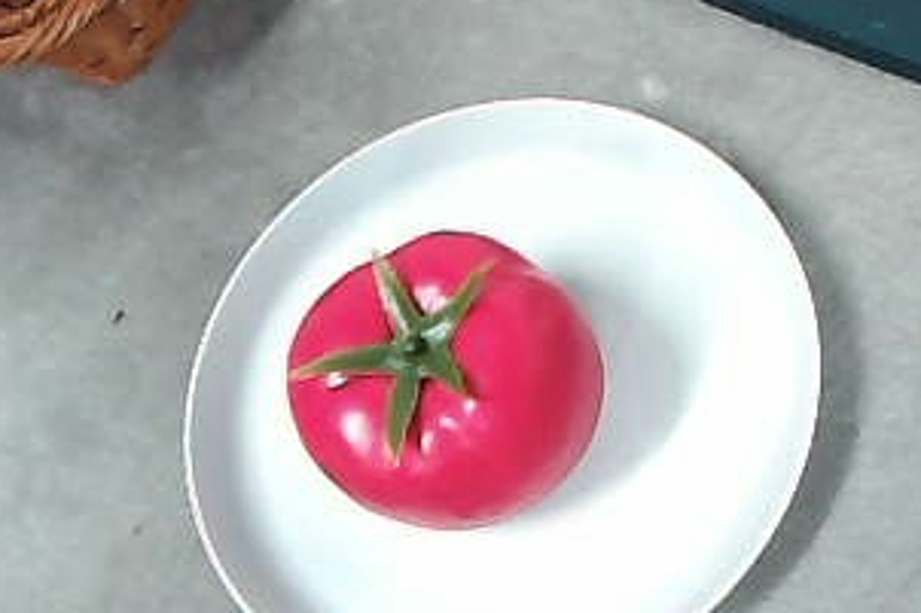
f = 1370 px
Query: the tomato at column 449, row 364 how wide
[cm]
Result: 8.1 centimetres.
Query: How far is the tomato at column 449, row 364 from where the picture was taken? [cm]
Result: 34.4 centimetres.
